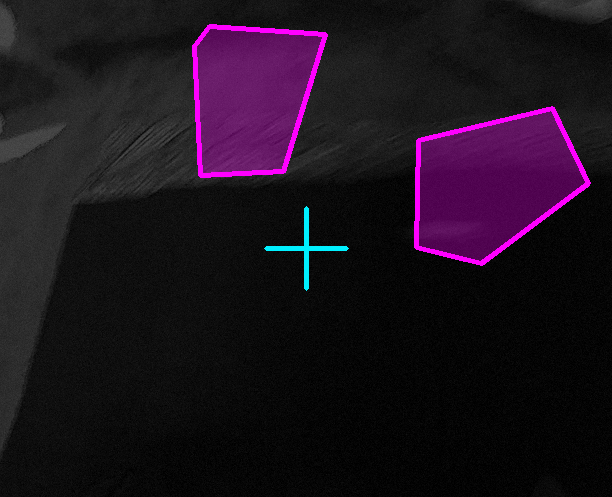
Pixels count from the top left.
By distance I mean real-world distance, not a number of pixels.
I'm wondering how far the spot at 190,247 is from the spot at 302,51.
0.146 metres
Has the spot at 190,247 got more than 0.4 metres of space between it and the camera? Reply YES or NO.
NO
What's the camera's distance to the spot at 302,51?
0.248 metres
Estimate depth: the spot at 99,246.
0.170 metres
